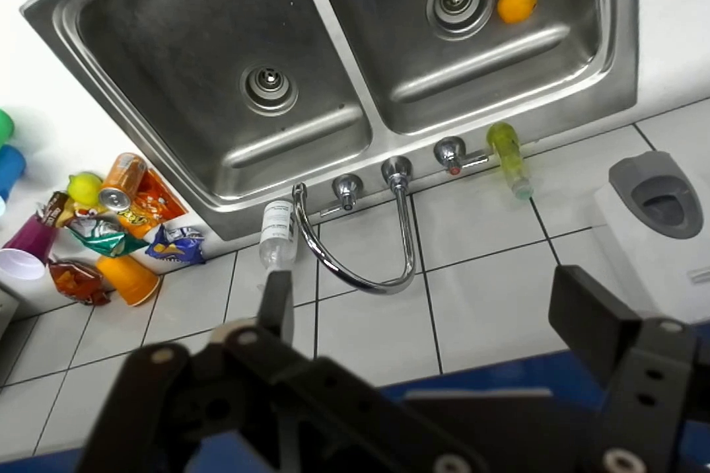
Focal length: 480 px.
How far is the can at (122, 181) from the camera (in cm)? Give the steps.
Real span ≈ 6.0 cm
Opposite edges: (108, 174), (137, 189)
Span in the image = √((137 − 108)² + (189 − 174)²) = 33 px
Distance = focal length × real span / span in the image = 480 × 6.0 / 33 = 87.3 cm
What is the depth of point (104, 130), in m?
0.878
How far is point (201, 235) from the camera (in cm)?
102.0
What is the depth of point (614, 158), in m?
0.785
